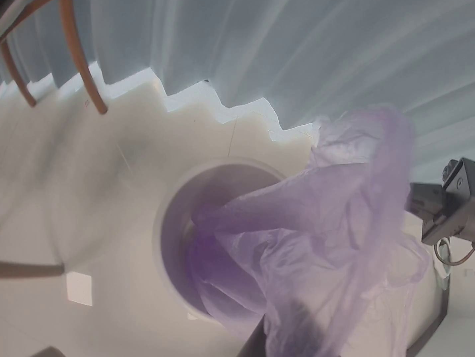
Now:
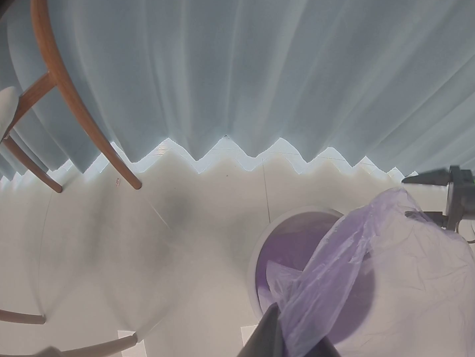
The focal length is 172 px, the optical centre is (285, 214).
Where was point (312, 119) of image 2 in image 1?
[299, 87]
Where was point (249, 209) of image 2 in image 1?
[207, 160]
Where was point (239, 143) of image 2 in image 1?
[218, 90]
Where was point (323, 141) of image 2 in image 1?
[304, 112]
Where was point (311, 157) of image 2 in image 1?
[288, 126]
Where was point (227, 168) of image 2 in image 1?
[197, 113]
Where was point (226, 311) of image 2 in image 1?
[154, 259]
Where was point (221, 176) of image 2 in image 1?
[189, 119]
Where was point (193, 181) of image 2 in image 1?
[159, 118]
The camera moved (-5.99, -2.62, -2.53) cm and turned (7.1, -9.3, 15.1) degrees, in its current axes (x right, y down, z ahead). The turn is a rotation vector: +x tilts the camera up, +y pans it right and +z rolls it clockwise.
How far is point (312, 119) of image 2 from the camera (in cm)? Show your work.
Same point in image 1: (299, 87)
Lens distortion: too large to triangulate
Depth ≈ 48.1 cm
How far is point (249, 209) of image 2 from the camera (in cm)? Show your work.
Same point in image 1: (207, 160)
Lens distortion: too large to triangulate
Depth ≈ 51.0 cm
